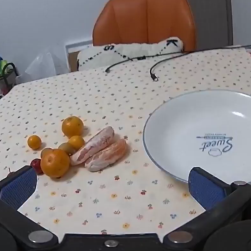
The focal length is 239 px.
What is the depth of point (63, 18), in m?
1.777
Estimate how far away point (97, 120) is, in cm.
44.9
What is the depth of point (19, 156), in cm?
40.3
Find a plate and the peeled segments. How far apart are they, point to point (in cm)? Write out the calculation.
Plate: pixel (215, 136), depth ≈ 33.5 cm
Peeled segments: pixel (95, 145), depth ≈ 34.5 cm
Offset across the image ≈ 18.0 cm
Depth offset = 34.5 - 33.5 = 1.0 cm
Distance = √(offset across the image² + depth offset²) = √(18.0² + 1.0²) = 18.0 cm
